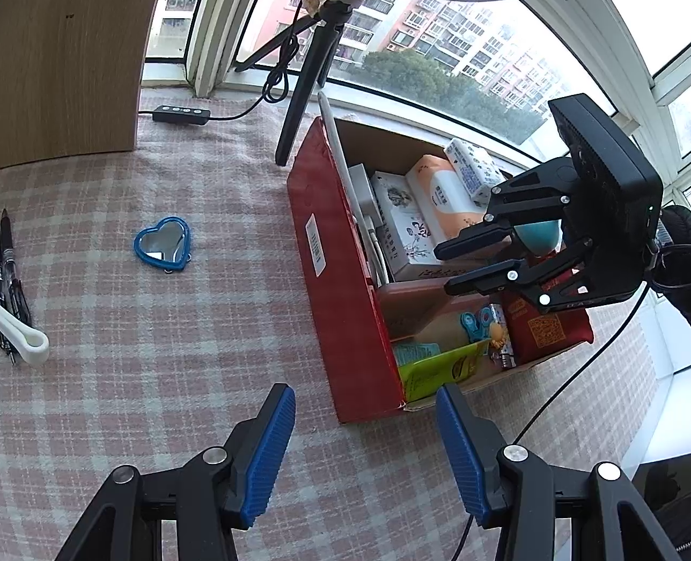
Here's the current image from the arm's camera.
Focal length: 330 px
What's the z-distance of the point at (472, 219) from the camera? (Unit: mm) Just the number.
298
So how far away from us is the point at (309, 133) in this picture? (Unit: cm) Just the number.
28
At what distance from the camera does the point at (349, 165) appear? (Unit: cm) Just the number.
33
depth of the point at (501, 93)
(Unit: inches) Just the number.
21
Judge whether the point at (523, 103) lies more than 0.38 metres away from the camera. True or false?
true
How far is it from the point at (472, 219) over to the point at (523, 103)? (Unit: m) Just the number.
0.48
